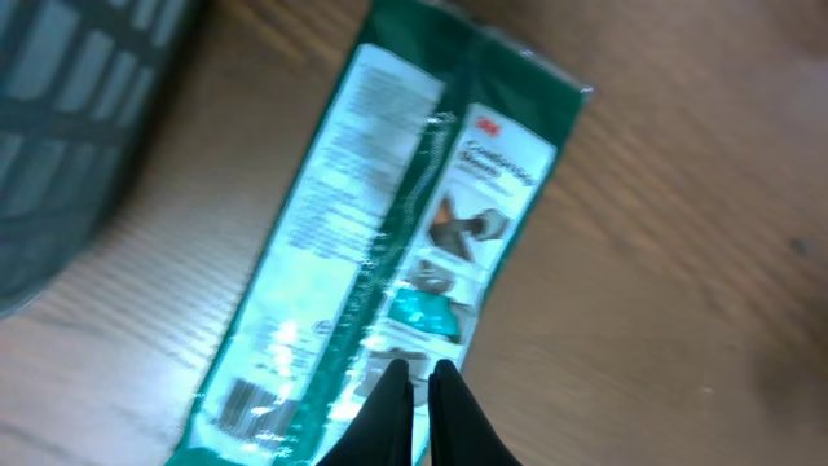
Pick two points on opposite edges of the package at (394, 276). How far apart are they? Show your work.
Real span ~ 13.0 cm
Edge pixels: (276, 221), (479, 315)
Apparent span = sqrt((479 - 276)**2 + (315 - 221)**2) = 224 px
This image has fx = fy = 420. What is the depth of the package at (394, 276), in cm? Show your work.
Depth = focal length * real span / apparent span = 420 * 13.0 / 224 = 24.4 cm
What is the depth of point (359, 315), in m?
0.23
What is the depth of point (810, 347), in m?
0.32
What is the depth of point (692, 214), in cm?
28.8
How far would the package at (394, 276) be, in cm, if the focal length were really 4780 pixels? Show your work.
Depth = focal length * real span / apparent span = 4780 * 13.0 / 224 = 277.4 cm
